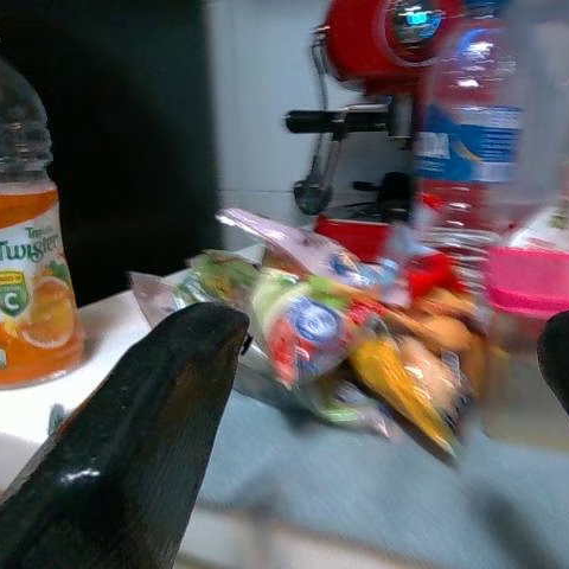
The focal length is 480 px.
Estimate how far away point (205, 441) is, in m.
0.083
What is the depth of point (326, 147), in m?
0.589
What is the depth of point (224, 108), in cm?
79.8
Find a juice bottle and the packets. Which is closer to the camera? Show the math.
Juice bottle: pixel (19, 272), depth: about 23.2 cm
Packets: pixel (332, 332), depth: about 19.2 cm
Depths: 19.2 < 23.2
Closer to the camera: packets
